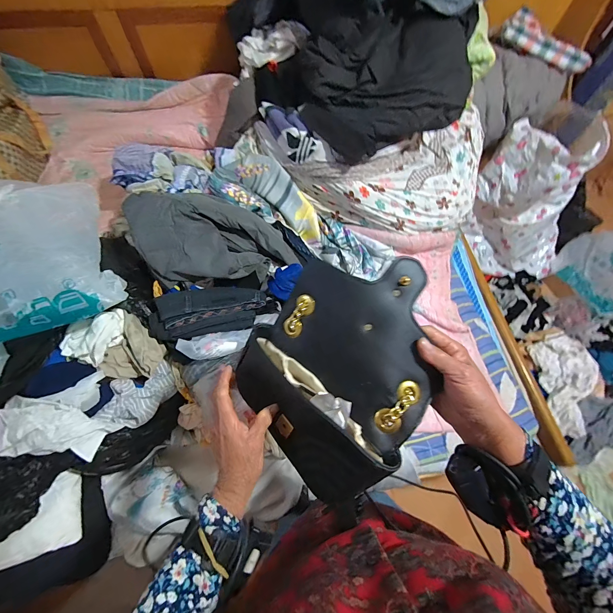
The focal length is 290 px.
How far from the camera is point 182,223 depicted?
2.449 feet

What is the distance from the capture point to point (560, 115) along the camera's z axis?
52.46 inches

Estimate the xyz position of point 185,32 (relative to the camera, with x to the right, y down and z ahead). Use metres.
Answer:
(-0.547, -1.242, 1.310)

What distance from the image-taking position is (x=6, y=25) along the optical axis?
112.7 centimetres

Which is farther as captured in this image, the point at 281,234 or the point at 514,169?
the point at 514,169

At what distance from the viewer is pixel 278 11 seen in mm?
880

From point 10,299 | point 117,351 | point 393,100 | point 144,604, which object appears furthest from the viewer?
point 393,100

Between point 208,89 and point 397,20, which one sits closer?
point 397,20

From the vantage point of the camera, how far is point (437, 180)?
902mm

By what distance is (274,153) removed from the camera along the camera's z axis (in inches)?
37.40

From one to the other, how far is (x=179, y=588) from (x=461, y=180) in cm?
113.7

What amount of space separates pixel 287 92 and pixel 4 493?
1213 millimetres

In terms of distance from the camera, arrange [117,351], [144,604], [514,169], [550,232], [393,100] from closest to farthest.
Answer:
[144,604] → [117,351] → [393,100] → [514,169] → [550,232]

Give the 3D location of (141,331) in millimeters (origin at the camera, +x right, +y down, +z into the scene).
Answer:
(-401, 60, 702)

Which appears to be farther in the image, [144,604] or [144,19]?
[144,19]

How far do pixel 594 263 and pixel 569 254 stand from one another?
144 mm

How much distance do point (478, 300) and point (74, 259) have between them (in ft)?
3.744

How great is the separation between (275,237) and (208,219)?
18.2 cm

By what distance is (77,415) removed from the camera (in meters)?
0.633

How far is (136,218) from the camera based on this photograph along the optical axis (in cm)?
76.8

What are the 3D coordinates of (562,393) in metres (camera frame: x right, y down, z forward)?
(0.860, 0.291, 0.973)

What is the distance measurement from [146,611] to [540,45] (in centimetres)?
201.5

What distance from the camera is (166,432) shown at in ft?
2.376
